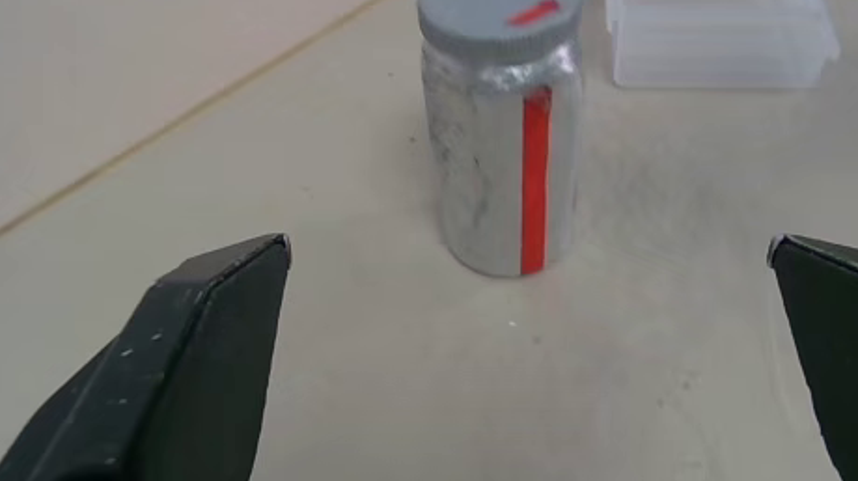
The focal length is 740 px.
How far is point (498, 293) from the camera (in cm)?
27.9
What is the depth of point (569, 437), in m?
0.237
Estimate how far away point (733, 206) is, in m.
0.299
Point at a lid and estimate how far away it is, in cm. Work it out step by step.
Location: (493, 4)
Opposite edges: (418, 7), (581, 7)
Apparent size = 581 - 418 = 163 px
Actual size ≈ 4.9 cm
Distance from the camera = focal length * actual size / apparent size = 740 * 4.9 / 163 = 22.2 cm
